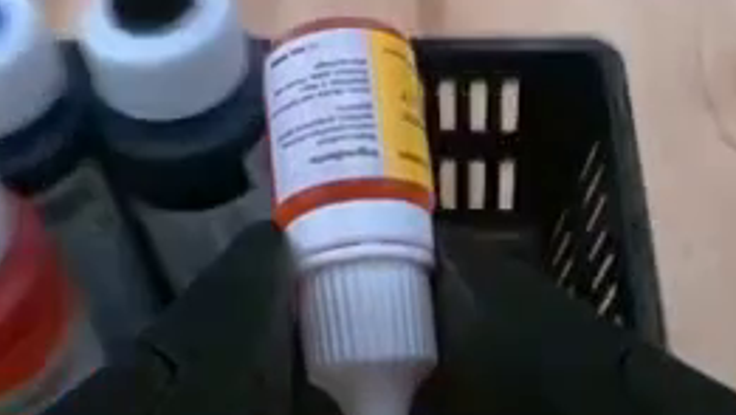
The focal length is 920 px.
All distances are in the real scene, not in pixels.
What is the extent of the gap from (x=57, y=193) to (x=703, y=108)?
6.97 inches

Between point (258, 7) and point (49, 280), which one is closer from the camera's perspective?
point (49, 280)

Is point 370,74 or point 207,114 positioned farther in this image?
point 207,114

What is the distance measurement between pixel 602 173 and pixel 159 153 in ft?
0.29

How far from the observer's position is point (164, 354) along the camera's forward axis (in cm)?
7.3

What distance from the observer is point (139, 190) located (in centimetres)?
16.6

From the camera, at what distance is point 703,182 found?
9.50 inches

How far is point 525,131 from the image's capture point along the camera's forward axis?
208 mm

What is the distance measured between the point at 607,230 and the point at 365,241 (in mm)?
93

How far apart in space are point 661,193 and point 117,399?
19.8 cm

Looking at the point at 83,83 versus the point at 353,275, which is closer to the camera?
the point at 353,275

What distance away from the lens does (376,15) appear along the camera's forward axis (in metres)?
0.29

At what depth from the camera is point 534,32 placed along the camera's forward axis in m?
0.28

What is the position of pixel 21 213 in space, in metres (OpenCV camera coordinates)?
(-0.057, 0.001, 0.146)

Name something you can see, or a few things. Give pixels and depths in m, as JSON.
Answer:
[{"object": "small bottle", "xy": [348, 151], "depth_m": 0.105}]

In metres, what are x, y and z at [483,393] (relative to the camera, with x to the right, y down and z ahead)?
(0.010, 0.017, 0.087)

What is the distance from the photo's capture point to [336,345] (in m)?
0.10

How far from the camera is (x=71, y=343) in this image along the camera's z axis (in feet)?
0.52
